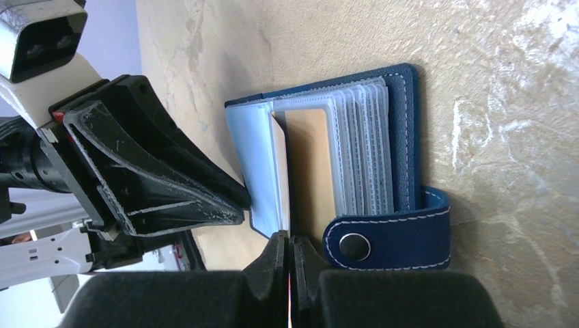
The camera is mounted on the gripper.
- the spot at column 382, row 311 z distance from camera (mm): 31
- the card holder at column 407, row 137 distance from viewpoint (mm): 101
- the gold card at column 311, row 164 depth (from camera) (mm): 132
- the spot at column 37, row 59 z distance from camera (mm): 158
